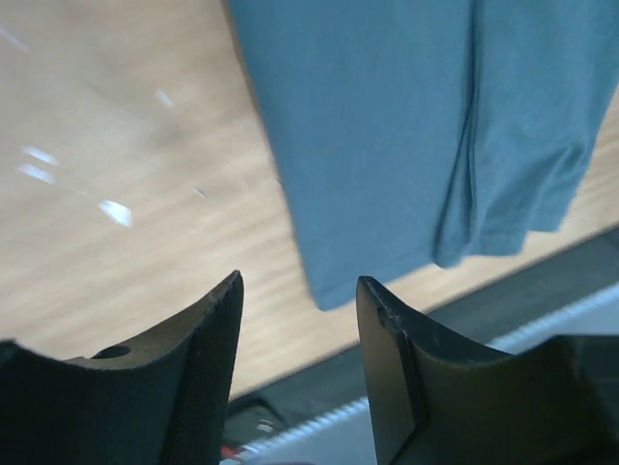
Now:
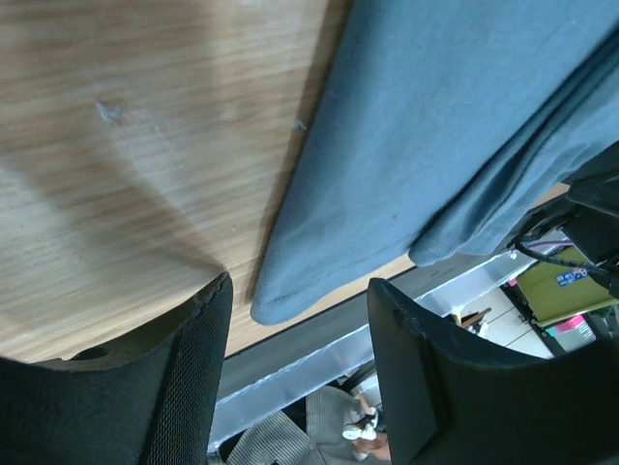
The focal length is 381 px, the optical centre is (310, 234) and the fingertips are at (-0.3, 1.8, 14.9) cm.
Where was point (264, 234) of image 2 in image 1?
[295, 244]
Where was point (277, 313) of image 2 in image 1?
[327, 300]
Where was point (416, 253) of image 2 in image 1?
[438, 258]
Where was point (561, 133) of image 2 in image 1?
[478, 148]
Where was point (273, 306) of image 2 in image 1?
[321, 295]
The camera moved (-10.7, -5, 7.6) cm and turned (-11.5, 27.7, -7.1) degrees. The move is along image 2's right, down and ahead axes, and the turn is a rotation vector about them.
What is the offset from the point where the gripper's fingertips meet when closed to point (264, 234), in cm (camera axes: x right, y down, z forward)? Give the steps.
Same point in image 1: (295, 244)
Lens distortion: small
Without the rotation = (295, 244) rotated by (11.5, -27.7, 7.1) degrees = (92, 146)
Shift in x = 92 - 264 = -172 px
Pixels from centre = 92 - 310 = -218 px
Depth = (focal length * move right - pixels from centre * move ahead) / shift = (381 * (-10.7) - (-218) * 7.6) / (-172) = (-4076.7 - (-1656.8)) / (-172) = -2419.9 / (-172) = 14.1 cm
Right of the camera = (x - centre x) * depth / focal length = (264 - 310) * 14.1 / 381 = -1.7 cm
Down from the camera = (y - centre y) * depth / focal length = (234 - 234) * 14.1 / 381 = 0.0 cm
From the fingertips = (right, down, depth) - fingertips = (-1.7, 0.0, 14.1) - (-0.3, 1.8, 14.9) = (-1.4, -1.8, -0.8) cm
Between the fingers? maybe
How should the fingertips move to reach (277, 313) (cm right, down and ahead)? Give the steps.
Same point in image 1: (327, 300)
Lens distortion: small
Without the rotation = (327, 300) rotated by (11.5, -27.7, 7.1) degrees = (128, 214)
Shift in x = 128 - 277 = -149 px
Pixels from centre = 128 - 310 = -182 px
Depth = (focal length * move right - pixels from centre * move ahead) / shift = (381 * (-10.7) - (-182) * 7.6) / (-149) = (-4076.7 - (-1383.2)) / (-149) = -2693.5 / (-149) = 18.1 cm
Right of the camera = (x - centre x) * depth / focal length = (277 - 310) * 18.1 / 381 = -1.6 cm
Down from the camera = (y - centre y) * depth / focal length = (313 - 234) * 18.1 / 381 = 3.8 cm
From the fingertips = (right, down, depth) - fingertips = (-1.6, 3.8, 18.1) - (-0.3, 1.8, 14.9) = (-1.3, 2.0, 3.2) cm
Between the fingers? no
